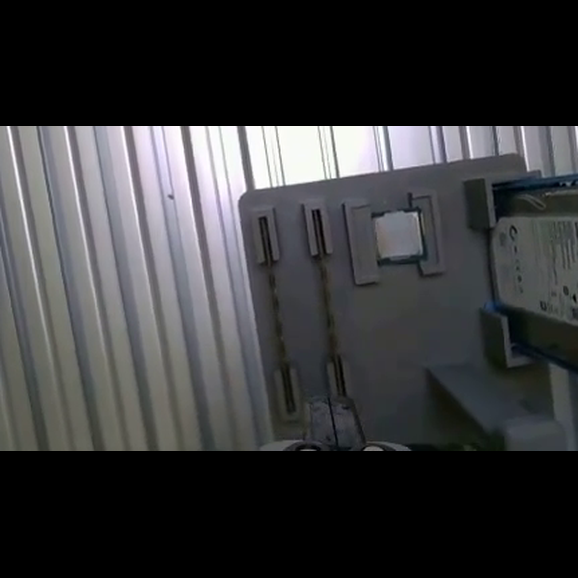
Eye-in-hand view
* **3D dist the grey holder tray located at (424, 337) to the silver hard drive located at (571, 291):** 4.8in
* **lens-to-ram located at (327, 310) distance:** 14.8in
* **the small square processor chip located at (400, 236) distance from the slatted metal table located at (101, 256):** 8.4in
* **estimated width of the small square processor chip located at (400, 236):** 1.2in
